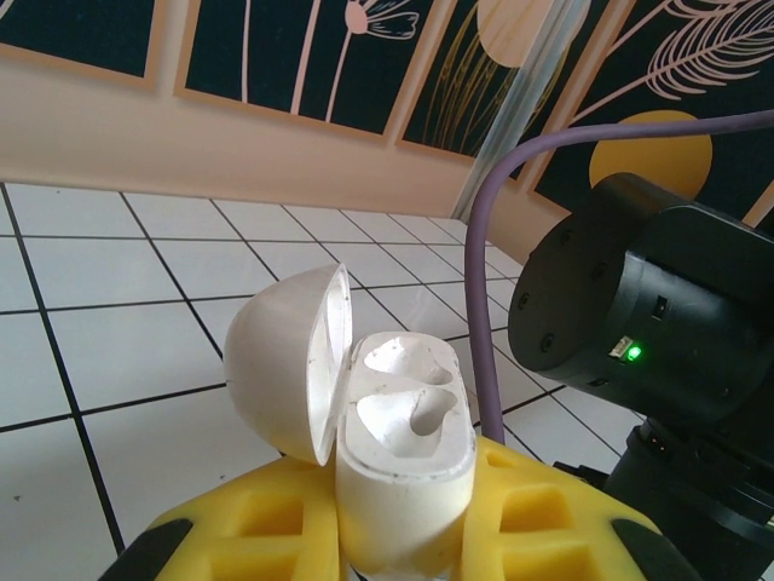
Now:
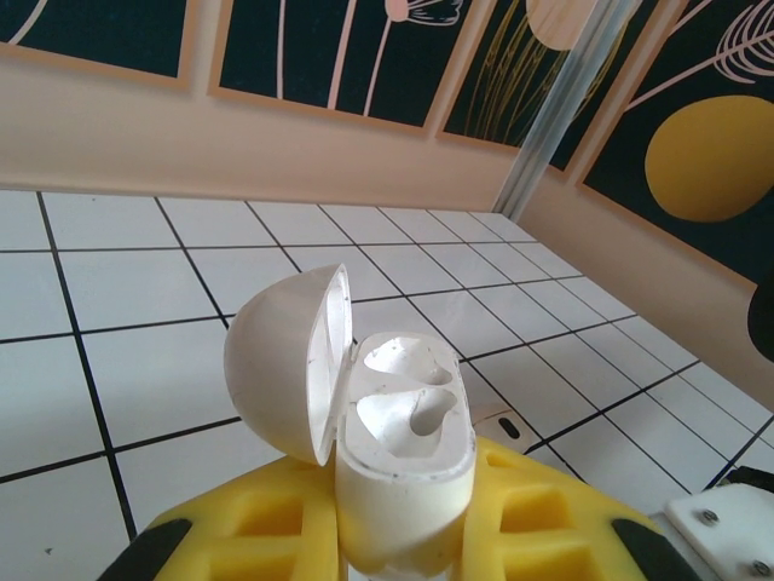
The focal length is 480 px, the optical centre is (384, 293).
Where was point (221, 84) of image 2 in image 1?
[187, 85]
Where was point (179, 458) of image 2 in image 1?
[146, 421]
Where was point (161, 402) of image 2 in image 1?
[128, 373]
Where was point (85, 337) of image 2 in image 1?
[51, 314]
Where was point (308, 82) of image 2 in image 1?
[272, 88]
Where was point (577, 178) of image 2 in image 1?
[528, 186]
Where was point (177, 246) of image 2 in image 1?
[142, 237]
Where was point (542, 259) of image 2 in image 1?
[497, 261]
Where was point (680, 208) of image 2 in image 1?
hidden
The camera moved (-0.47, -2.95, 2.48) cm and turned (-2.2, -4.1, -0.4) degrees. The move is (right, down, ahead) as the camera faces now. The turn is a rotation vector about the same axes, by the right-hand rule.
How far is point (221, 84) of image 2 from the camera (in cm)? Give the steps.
Match in image 1: (187, 85)
Lens distortion: small
With the camera's turn undone = (187, 85) rotated by (2.2, 4.1, 0.4) degrees = (225, 67)
Shift in y = 67 - 84 = -17 px
Pixels from centre = 67 - 293 = -226 px
Depth = (focal length × move down - pixels from centre × move ahead) / shift = (480 × (-2.95) - (-226) × 2.48) / (-17) = (-1416 - (-560.48)) / (-17) = -855.52 / (-17) = 50.3 cm
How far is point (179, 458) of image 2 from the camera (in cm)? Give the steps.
Match in image 1: (146, 421)
Lens distortion: small
With the camera's turn undone = (146, 421) rotated by (2.2, 4.1, 0.4) degrees = (189, 396)
Shift in y = 396 - 458 = -62 px
Pixels from centre = 396 - 293 = 103 px
Depth = (focal length × move down - pixels from centre × move ahead) / shift = (480 × (-2.95) - 103 × 2.48) / (-62) = (-1416 - 255.44) / (-62) = -1671.44 / (-62) = 27.0 cm
